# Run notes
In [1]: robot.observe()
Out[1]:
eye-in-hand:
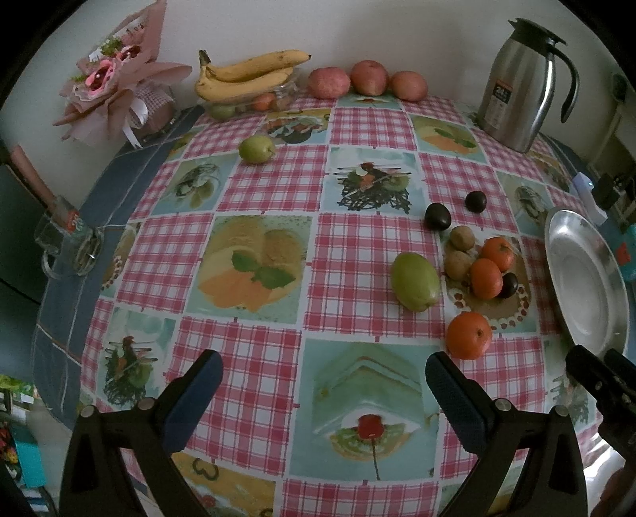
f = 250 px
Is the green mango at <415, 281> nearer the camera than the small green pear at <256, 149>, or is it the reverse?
the green mango
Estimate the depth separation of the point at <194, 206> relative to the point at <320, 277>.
approx. 51 mm
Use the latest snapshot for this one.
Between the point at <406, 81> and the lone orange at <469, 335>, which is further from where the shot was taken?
the point at <406, 81>
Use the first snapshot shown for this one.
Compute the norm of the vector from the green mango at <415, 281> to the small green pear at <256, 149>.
approx. 239 mm
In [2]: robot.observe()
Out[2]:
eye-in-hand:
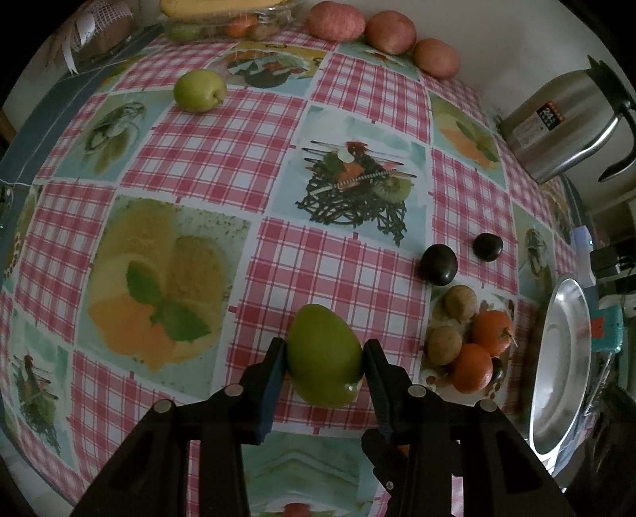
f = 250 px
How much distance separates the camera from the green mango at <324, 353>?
approx. 106 mm
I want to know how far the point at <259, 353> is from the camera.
approx. 134 mm
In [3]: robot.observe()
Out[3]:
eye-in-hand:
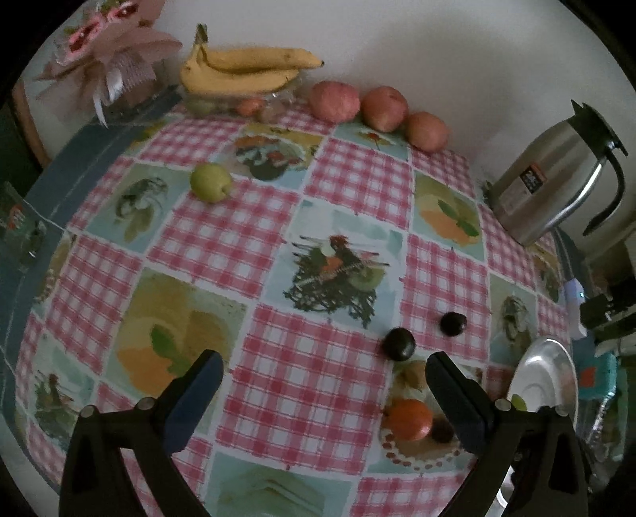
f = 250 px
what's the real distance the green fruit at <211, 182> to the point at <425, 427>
approx. 281 mm
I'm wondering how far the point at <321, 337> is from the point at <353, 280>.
approx. 61 mm
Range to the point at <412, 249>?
approx. 248 mm
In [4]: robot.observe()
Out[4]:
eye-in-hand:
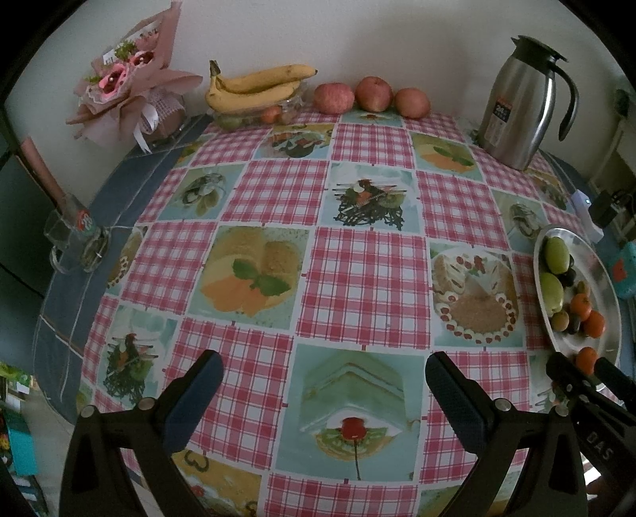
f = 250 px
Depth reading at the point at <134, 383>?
approx. 188 mm
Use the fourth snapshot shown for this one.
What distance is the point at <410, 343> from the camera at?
approx. 203 mm
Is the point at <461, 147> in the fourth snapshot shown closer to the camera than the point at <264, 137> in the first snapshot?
no
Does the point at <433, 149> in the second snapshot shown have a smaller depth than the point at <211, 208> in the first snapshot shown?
yes
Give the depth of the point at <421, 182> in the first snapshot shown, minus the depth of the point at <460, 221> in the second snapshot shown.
75 mm
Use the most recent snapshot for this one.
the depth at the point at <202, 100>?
approx. 436 mm
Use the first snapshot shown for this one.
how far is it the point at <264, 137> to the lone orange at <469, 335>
approx. 309 mm
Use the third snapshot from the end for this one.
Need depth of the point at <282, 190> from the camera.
approx. 155 mm
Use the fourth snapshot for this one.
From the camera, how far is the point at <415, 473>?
approx. 144 mm
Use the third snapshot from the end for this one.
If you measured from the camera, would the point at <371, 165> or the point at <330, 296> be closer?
the point at <330, 296>
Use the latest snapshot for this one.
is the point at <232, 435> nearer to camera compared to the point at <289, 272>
yes
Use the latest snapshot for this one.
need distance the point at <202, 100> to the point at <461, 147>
approx. 600 mm
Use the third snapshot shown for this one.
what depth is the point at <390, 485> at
approx. 152 mm
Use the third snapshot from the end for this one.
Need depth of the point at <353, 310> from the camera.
approx. 151 mm
